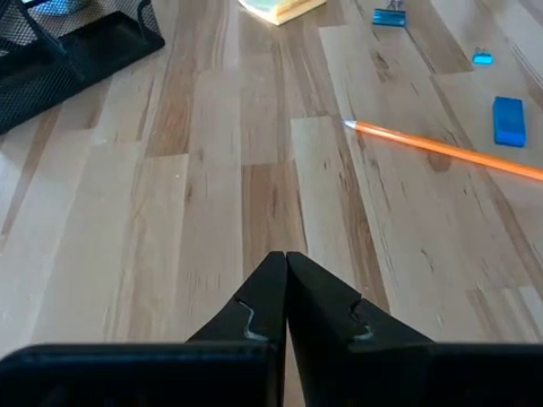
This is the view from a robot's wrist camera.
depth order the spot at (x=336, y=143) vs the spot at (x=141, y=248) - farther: The spot at (x=336, y=143)
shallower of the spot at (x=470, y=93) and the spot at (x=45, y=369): The spot at (x=45, y=369)
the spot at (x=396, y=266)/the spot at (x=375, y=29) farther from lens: The spot at (x=375, y=29)
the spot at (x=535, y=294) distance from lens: 22.6 centimetres
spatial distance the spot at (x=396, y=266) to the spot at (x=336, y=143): 11.7 centimetres
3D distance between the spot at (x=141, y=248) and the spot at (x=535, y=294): 25.6 centimetres
